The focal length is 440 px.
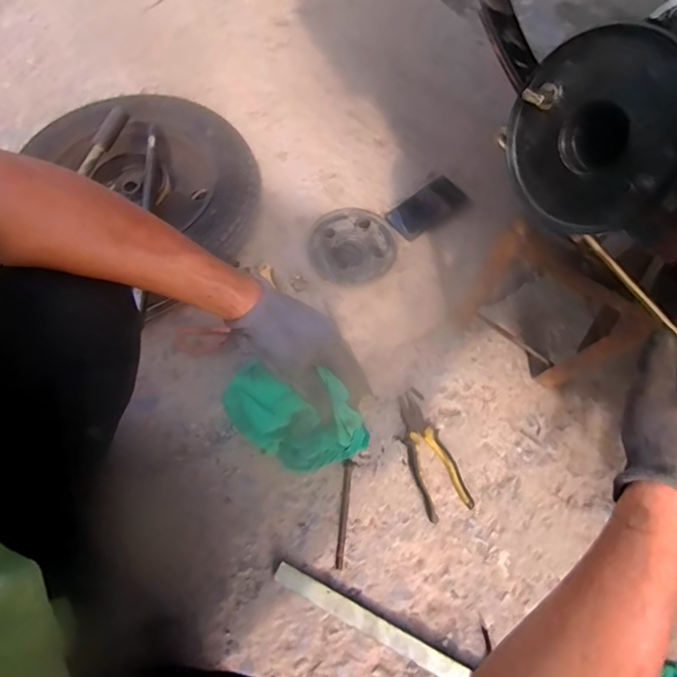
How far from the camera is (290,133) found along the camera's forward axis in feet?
3.154

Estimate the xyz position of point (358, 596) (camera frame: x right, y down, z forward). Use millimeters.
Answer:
(28, 365, 631)

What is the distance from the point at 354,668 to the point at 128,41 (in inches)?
52.35

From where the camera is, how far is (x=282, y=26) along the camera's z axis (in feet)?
3.652

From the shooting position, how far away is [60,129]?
849 millimetres

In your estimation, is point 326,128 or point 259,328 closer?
point 259,328

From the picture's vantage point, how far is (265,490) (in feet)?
2.243

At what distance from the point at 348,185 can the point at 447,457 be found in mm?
574

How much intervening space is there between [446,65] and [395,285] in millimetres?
602

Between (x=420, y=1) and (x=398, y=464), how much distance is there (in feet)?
3.861

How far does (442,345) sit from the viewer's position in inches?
30.39

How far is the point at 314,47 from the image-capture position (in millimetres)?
1091

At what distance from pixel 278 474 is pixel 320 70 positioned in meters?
0.913

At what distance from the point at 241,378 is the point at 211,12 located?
3.551ft

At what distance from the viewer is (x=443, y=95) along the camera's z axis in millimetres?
1013

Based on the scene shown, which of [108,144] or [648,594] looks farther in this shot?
[108,144]

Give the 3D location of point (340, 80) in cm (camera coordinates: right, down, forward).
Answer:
(0.4, -60.1, 103.6)

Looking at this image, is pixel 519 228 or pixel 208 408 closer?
pixel 519 228

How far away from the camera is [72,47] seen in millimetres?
1057

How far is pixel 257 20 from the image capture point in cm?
111.0

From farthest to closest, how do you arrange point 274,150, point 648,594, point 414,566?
point 274,150 → point 414,566 → point 648,594

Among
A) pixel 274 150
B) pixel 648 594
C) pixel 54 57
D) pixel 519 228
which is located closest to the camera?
pixel 648 594

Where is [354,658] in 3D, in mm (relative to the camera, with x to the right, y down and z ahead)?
(21, 435, 604)
